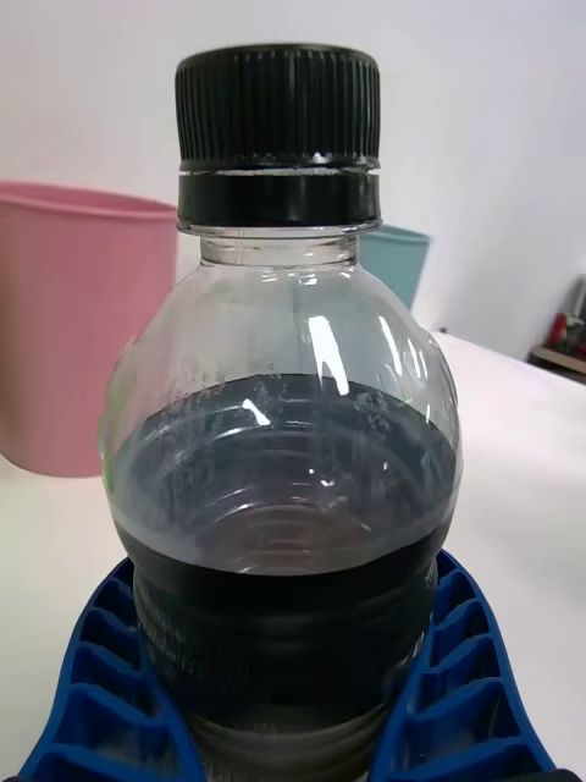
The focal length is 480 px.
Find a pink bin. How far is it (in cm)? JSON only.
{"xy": [67, 330], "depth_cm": 36.0}
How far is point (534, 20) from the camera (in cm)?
79.5
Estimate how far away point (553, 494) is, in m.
0.501
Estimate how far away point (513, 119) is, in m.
0.883
